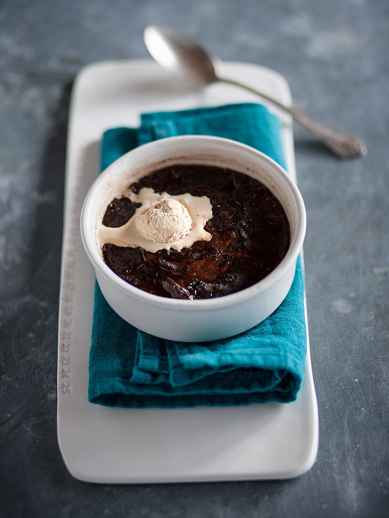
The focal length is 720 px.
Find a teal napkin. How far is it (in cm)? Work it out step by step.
Pixel: (202, 362)
Edge pixels: (192, 406), (211, 108)
Size in pixels = √((211 - 192)² + (406 - 108)²) = 299 px
Real size ≈ 18.0 cm
Depth = focal length · real size / size in pixels = 720 · 18.0 / 299 = 43.3 cm
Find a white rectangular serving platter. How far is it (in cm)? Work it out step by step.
Pixel: (160, 430)
Edge pixels: (123, 63), (185, 480)
Size in pixels = √((185 - 123)² + (480 - 63)²) = 422 px
Real size ≈ 25.3 cm
Depth = focal length · real size / size in pixels = 720 · 25.3 / 422 = 43.2 cm
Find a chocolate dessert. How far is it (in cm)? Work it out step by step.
Pixel: (228, 242)
Edge pixels: (103, 254), (287, 220)
Size in pixels = √((287 - 103)² + (254 - 220)²) = 187 px
Real size ≈ 11.7 cm
Depth = focal length · real size / size in pixels = 720 · 11.7 / 187 = 45.0 cm
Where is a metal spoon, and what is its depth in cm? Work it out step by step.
Pixel: (205, 73)
Edge pixels: (143, 35), (364, 154)
Size in pixels = √((364 - 143)² + (154 - 35)²) = 251 px
Real size ≈ 20.6 cm
Depth = focal length · real size / size in pixels = 720 · 20.6 / 251 = 59.1 cm
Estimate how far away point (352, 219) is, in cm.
53.7
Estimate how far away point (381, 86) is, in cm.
62.2
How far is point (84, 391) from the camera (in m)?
0.44
